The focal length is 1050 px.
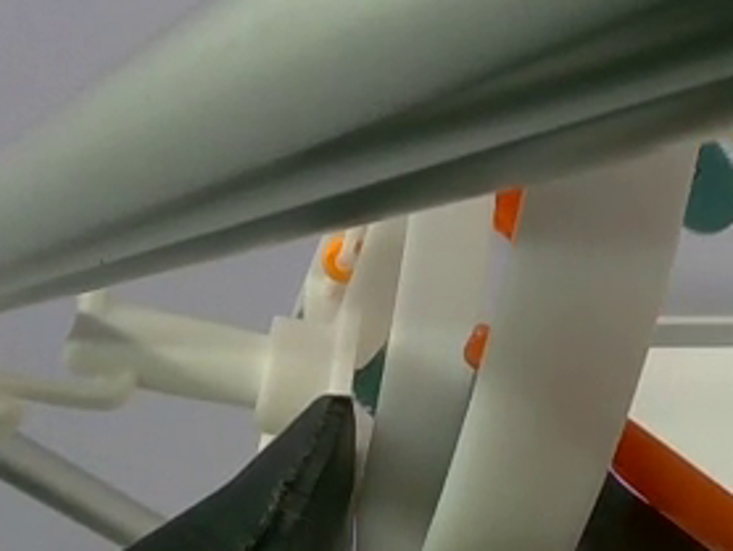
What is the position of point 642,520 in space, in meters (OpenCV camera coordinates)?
(0.026, 0.023, 0.095)

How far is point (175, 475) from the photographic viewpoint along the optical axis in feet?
2.440

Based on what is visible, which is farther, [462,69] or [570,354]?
[570,354]

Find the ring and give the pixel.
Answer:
(523, 407)

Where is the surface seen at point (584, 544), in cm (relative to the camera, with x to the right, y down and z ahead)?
(1.9, 2.3, 8.9)

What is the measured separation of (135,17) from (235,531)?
0.703 m

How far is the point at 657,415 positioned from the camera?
770 millimetres

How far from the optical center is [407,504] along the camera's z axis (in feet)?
0.422

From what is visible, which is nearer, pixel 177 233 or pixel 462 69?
pixel 462 69

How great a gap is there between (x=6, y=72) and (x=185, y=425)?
0.869 feet

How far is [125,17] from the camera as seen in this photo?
746 millimetres

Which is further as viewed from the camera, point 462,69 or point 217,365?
point 217,365

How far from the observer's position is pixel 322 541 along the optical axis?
0.111 meters

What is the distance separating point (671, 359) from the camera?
31.43 inches

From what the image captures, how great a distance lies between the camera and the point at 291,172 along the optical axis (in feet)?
0.260

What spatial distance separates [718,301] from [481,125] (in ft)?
2.525

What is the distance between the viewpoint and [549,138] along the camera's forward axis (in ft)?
0.217
